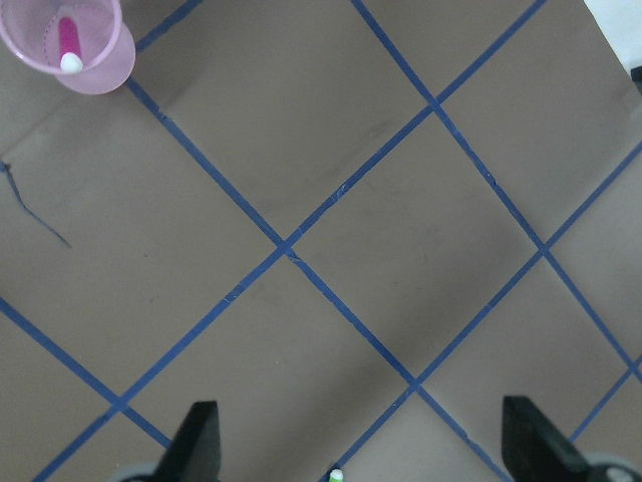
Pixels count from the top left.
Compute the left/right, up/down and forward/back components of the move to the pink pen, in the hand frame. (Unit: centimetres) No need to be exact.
20 centimetres left, then 17 centimetres up, then 21 centimetres forward
